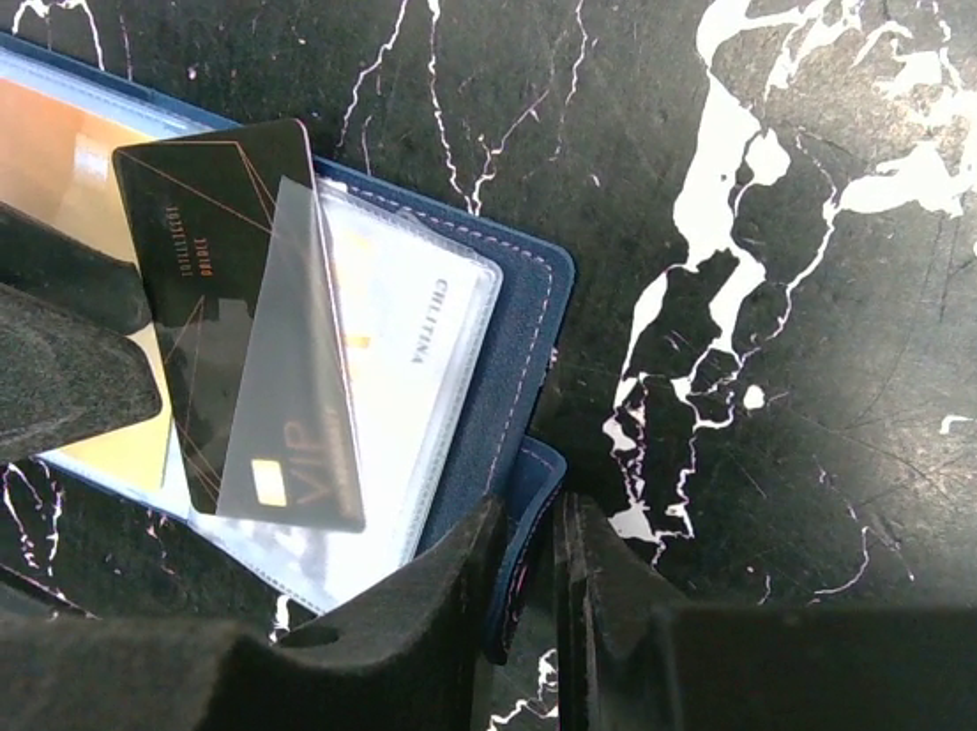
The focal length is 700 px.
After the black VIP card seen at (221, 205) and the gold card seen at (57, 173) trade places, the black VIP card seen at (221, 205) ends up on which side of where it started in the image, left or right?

left

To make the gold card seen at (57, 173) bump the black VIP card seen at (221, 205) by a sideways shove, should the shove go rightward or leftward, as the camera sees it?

rightward

